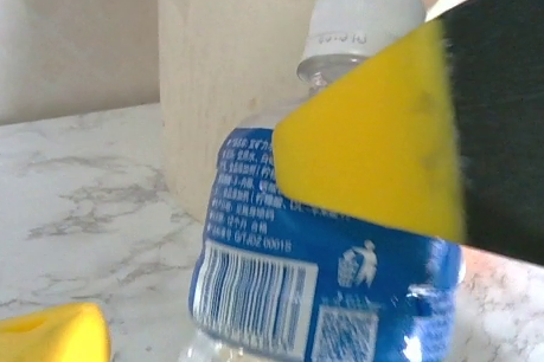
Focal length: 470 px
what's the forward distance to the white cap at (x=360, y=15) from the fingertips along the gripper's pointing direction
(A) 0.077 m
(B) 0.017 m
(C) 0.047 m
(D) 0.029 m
C

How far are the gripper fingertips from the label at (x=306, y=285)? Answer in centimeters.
1.3 cm

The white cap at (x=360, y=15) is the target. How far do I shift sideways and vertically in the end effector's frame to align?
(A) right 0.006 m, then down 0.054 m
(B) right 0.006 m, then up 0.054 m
B

